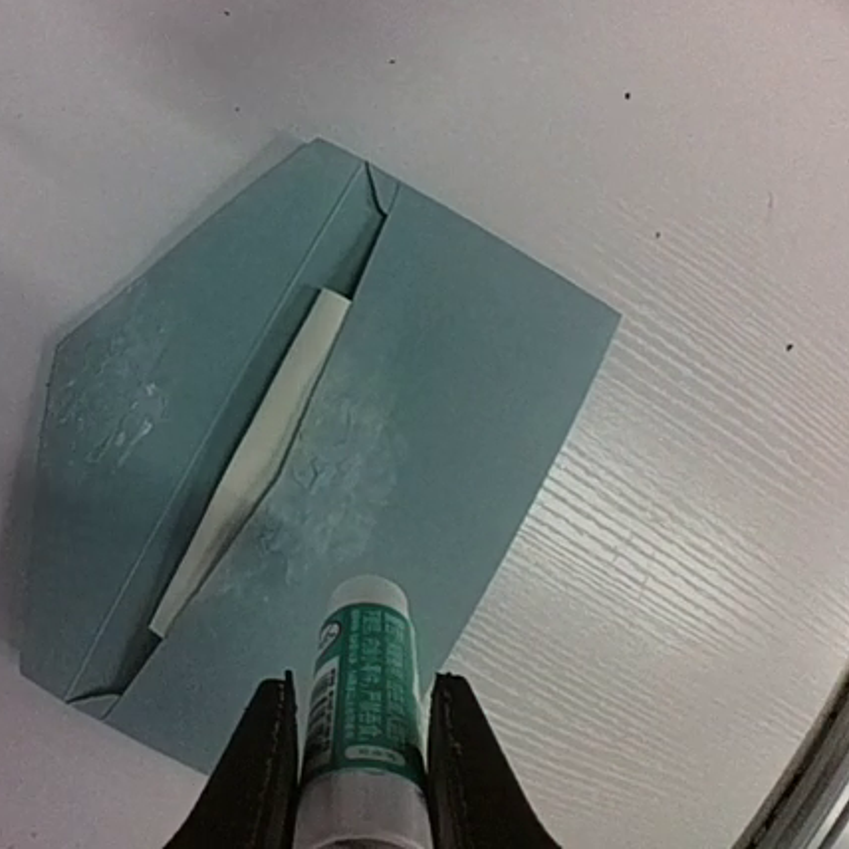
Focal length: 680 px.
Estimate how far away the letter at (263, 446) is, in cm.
23.6
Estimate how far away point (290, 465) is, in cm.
22.3
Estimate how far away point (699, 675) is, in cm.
22.8
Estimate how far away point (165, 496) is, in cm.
22.1
